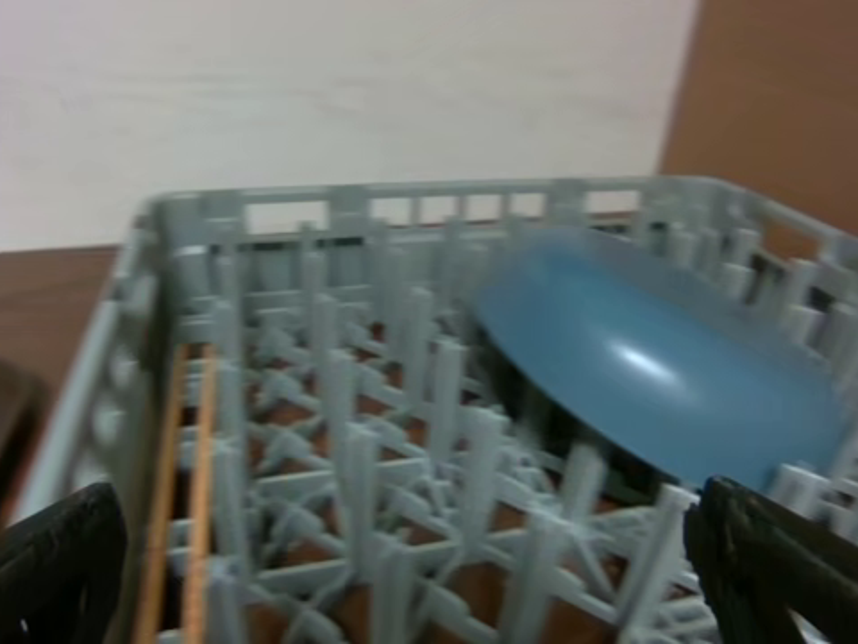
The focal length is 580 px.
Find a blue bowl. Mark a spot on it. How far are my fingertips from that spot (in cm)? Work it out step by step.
Where the fingertips would meet: at (395, 532), depth ≈ 9.5 cm
Blue bowl: at (655, 365), depth ≈ 23.4 cm
Forward = object depth − fingertip depth = 23.4 − 9.5 = 13.9 cm
Right of the fingertips ≈ 10.5 cm
Down from the fingertips ≈ -1.6 cm
Distance = √(forward² + right² + down²) = √(13.9² + 10.5² + (-1.6)²) = 17.5 cm
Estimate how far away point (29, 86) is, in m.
0.484
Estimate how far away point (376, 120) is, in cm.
58.1
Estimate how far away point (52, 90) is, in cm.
49.0
